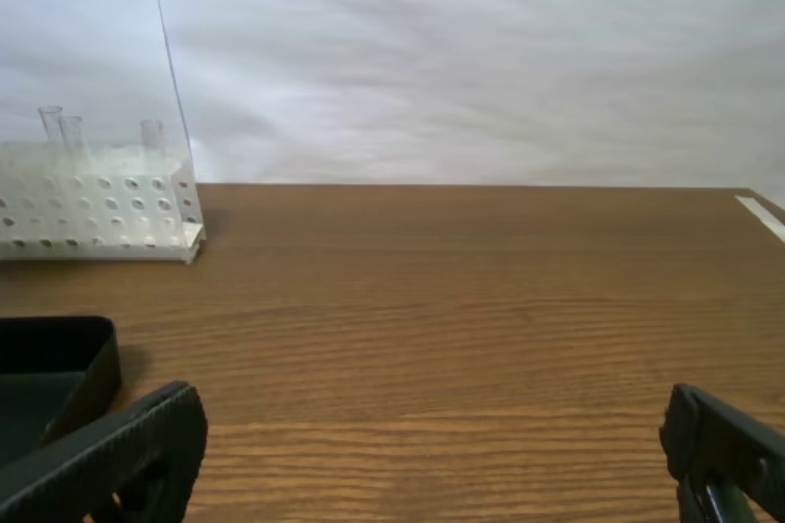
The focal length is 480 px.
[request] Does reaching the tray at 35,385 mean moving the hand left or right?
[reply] Left.
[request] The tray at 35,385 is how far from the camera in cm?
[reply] Approx. 31.7 cm.
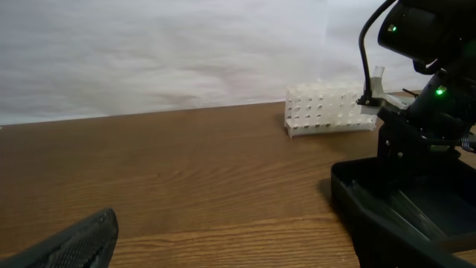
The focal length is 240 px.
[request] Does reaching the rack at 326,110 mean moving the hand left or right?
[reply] Right.
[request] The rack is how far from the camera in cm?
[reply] Approx. 47.2 cm.
